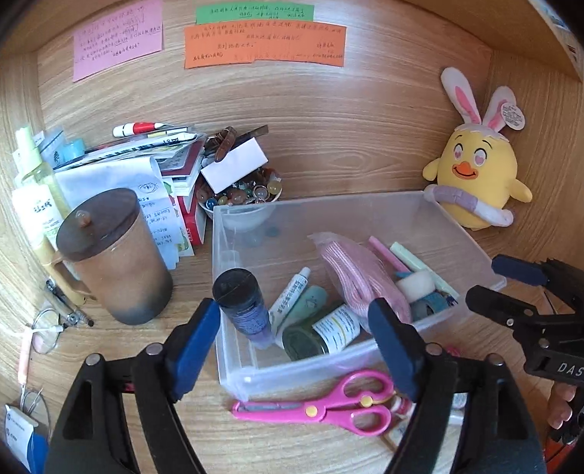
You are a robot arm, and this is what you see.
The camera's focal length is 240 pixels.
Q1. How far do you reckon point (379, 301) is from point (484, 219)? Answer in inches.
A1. 11.5in

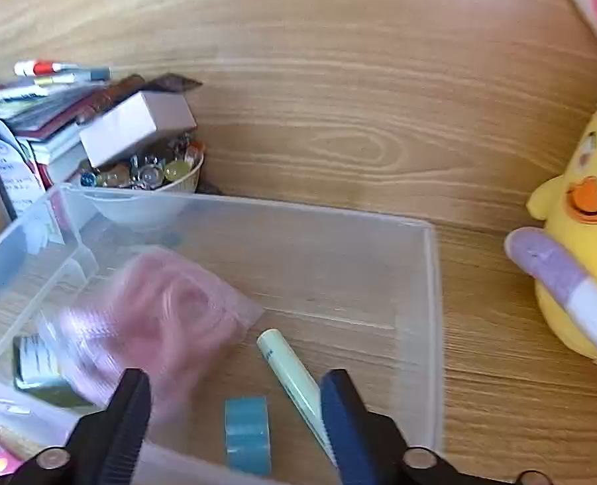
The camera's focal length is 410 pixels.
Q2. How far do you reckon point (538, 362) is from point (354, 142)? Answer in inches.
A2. 8.7in

